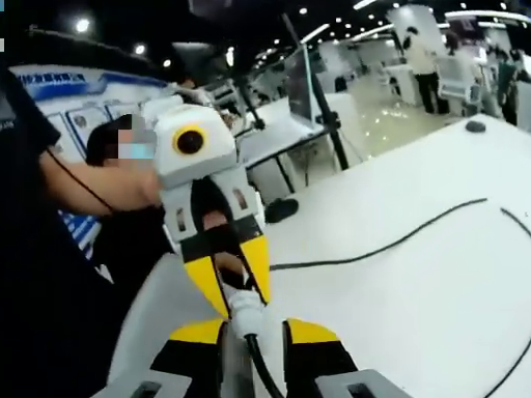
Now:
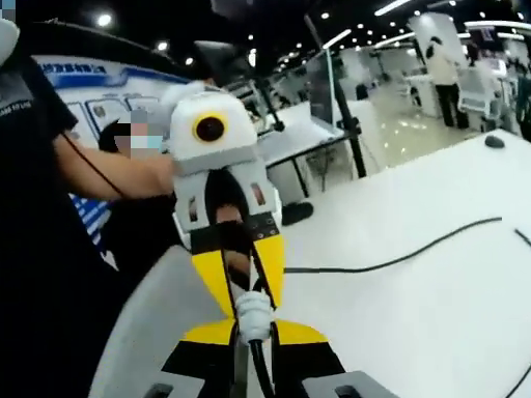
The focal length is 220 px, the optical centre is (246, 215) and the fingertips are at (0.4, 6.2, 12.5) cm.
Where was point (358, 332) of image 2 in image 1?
[352, 320]
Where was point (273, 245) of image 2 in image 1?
[257, 245]
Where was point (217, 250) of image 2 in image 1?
[206, 256]
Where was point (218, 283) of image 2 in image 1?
[210, 286]
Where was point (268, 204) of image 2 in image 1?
[250, 208]
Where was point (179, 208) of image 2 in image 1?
[168, 220]
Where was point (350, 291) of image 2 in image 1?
[340, 282]
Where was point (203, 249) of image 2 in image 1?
[194, 256]
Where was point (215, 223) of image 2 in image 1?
[202, 230]
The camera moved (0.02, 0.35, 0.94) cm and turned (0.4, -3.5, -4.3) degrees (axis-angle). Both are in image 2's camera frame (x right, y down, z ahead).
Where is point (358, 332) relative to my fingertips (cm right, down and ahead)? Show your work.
Match in image 1: (352, 320)
Lens distortion: too large to triangulate
Depth ≈ 24.8 cm
Right of the camera ≈ 15.7 cm
Down from the camera ≈ 16.4 cm
Offset = (right, down, depth) - fingertips = (15.7, 16.4, 24.8) - (0.4, 6.2, 12.5) = (15.3, 10.2, 12.3) cm
Is that point where the fingertips would close? no
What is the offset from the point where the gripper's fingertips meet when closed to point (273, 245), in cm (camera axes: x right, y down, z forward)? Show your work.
Match in image 1: (257, 245)
Lens distortion: small
With the camera's turn undone = (257, 245) rotated by (-0.4, 3.5, 4.3) degrees = (268, 248)
Parallax in x = 268 - 273 = -5 px, too small to triangulate
Depth ≈ 16.4 cm
Right of the camera = (x - centre x) · depth / focal length = (273 - 246) · 16.4 / 220 = 2.0 cm
Down from the camera = (y - centre y) · depth / focal length = (245 - 215) · 16.4 / 220 = 2.2 cm
Offset = (right, down, depth) - fingertips = (2.0, 2.2, 16.4) - (0.4, 6.2, 12.5) = (1.6, -4.0, 3.9) cm
Is that point where the fingertips would close? no
